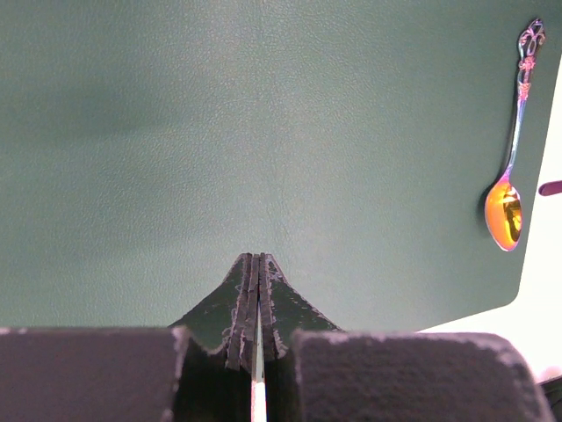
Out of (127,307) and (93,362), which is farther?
(127,307)

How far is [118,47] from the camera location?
0.199 meters

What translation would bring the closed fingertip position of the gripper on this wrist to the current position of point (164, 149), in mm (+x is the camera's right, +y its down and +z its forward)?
(-61, -57, 75)

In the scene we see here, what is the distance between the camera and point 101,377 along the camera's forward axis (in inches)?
1.20

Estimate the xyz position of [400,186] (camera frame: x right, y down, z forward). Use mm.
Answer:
(86, -17, 280)

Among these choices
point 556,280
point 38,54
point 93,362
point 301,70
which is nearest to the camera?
point 93,362

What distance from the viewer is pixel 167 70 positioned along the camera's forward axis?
0.210m

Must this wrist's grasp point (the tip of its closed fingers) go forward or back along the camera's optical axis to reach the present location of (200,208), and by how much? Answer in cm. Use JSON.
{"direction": "forward", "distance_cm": 9.4}

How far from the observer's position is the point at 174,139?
0.224 m

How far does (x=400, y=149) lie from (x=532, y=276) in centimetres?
20.2

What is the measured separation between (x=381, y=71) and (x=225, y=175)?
0.119 m

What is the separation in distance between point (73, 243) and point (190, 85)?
0.392 feet

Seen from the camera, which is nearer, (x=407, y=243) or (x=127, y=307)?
(x=127, y=307)

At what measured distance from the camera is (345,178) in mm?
265

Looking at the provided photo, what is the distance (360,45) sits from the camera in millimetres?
236

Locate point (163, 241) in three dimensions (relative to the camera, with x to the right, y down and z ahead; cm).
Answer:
(-7.6, 2.0, 24.4)

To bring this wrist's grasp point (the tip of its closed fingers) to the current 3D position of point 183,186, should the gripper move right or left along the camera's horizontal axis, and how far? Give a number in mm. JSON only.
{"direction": "left", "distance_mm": 53}

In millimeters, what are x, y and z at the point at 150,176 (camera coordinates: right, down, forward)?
(-79, -21, 227)

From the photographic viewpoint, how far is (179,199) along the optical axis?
0.237m

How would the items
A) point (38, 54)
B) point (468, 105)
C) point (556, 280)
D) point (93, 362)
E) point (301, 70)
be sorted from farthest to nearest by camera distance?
point (556, 280)
point (468, 105)
point (301, 70)
point (38, 54)
point (93, 362)

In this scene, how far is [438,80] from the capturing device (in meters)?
0.259

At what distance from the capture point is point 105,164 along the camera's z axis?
0.714 ft

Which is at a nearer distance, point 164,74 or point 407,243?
point 164,74

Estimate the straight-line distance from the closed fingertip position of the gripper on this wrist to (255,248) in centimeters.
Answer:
11.6

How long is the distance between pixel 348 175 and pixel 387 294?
4.39 inches

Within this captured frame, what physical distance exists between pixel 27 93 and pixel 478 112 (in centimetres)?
28.6

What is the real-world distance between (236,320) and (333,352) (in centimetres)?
5.2
